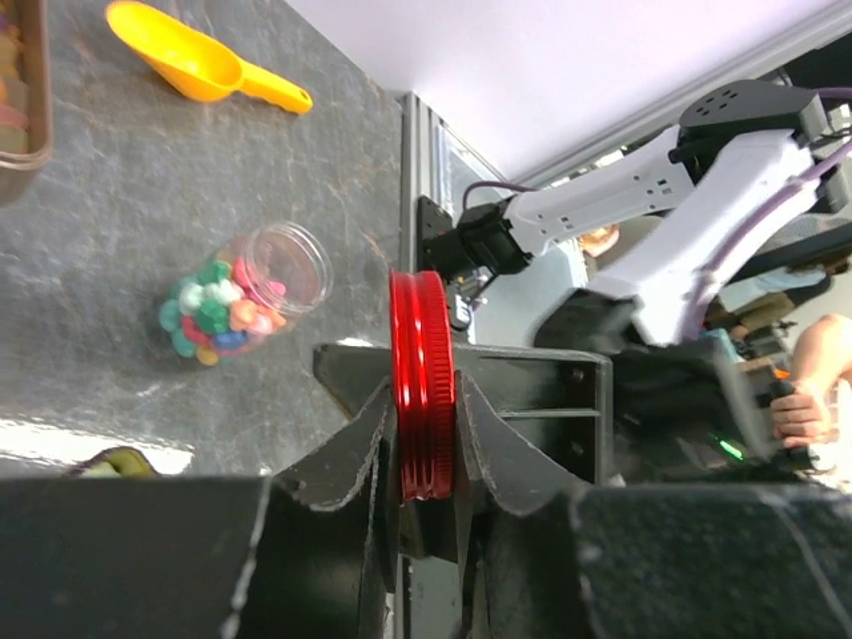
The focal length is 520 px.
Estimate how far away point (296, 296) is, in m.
0.355
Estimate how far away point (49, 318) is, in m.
0.335
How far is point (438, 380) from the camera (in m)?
0.118
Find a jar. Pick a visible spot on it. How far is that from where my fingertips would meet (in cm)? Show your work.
Where the fingertips would meet: at (428, 386), depth ~ 14.9 cm
Jar: at (268, 278), depth ~ 34.6 cm
Forward = object depth - fingertip depth = 34.6 - 14.9 = 19.7 cm
Right of the fingertips ~ -10.8 cm
Down from the fingertips ~ -4.7 cm
Straight-line distance = sqrt(forward**2 + right**2 + down**2) = sqrt(19.7**2 + (-10.8)**2 + (-4.7)**2) = 23.0 cm
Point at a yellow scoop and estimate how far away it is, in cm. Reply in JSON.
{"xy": [193, 60], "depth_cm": 46.8}
